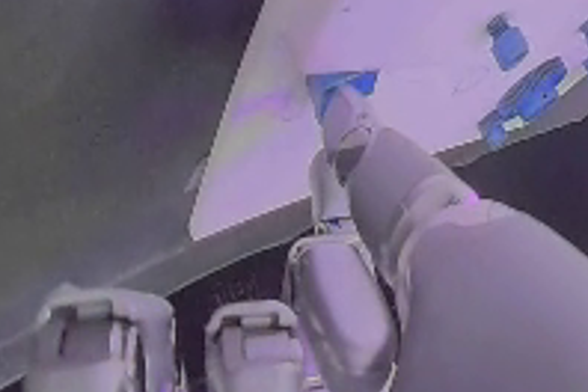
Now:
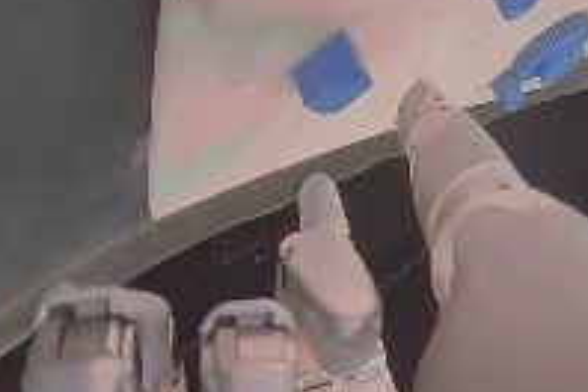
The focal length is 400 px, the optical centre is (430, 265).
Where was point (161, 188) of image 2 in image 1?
[202, 211]
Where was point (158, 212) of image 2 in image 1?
[198, 233]
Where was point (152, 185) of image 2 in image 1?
[197, 208]
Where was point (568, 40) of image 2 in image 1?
[544, 82]
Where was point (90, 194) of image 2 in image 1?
[146, 212]
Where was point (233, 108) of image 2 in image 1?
[276, 141]
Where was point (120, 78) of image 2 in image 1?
[198, 108]
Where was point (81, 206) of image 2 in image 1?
[136, 223]
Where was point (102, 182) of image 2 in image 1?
[158, 201]
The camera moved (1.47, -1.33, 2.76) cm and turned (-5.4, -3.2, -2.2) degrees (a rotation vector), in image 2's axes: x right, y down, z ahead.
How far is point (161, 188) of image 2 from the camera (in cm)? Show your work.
Match in image 1: (202, 211)
Lens distortion: too large to triangulate
Depth by eye ≈ 13.2 cm
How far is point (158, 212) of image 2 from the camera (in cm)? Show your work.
Match in image 1: (198, 233)
Lens distortion: too large to triangulate
Depth by eye ≈ 14.5 cm
